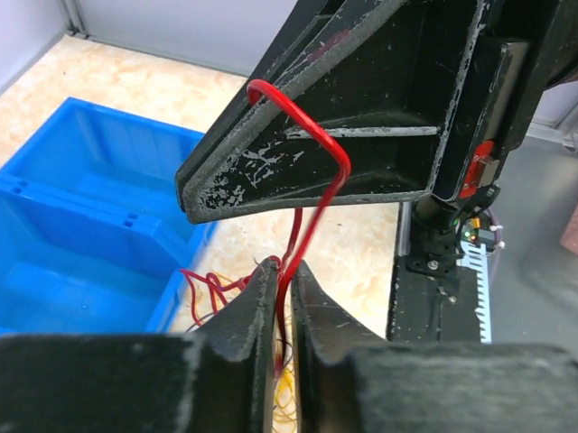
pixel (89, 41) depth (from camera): 77.6 centimetres
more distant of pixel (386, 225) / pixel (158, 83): pixel (158, 83)
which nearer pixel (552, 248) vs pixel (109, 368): pixel (109, 368)
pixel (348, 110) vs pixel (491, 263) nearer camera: pixel (348, 110)
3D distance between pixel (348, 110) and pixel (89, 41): 84.5 centimetres
